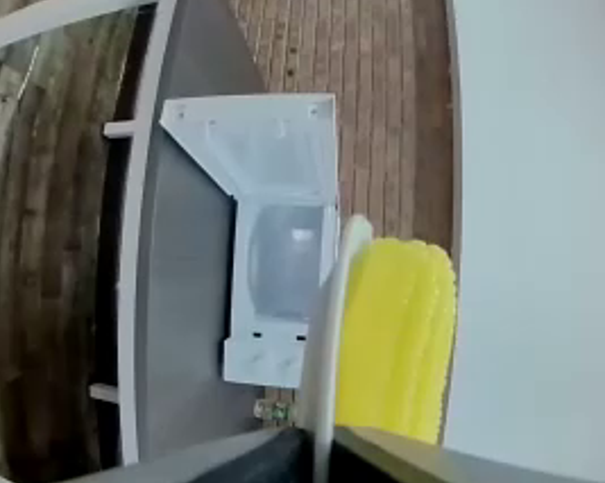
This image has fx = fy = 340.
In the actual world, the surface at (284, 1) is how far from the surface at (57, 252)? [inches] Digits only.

54.9

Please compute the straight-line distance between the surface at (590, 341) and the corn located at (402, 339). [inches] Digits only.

53.6

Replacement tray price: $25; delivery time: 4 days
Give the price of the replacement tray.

$25

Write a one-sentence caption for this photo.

A gripper holds a white plate with yellow corn near an open white microwave.

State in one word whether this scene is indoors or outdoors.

Indoors

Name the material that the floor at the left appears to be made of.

Wood or wood-look planks

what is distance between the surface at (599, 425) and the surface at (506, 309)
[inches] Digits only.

25.9

